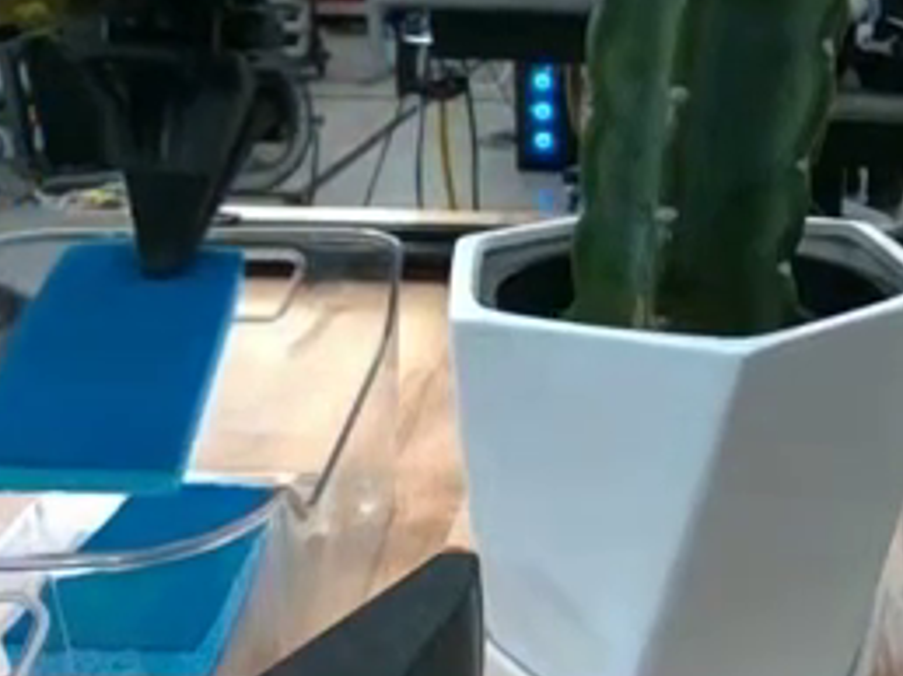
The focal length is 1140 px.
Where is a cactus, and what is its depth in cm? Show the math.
Pixel: (722, 15)
Edges: (589, 29), (829, 56)
Size in pixels = √((829 - 589)² + (56 - 29)²) = 242 px
Physical size ≈ 5.7 cm
Depth = focal length × physical size / size in pixels = 1140 × 5.7 / 242 = 26.9 cm
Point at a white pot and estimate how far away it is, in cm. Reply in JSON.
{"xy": [691, 464], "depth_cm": 27.4}
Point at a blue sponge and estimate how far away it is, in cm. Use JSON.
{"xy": [92, 404], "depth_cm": 34.3}
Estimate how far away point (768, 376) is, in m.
0.267
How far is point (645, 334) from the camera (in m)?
0.267
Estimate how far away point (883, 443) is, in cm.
29.8
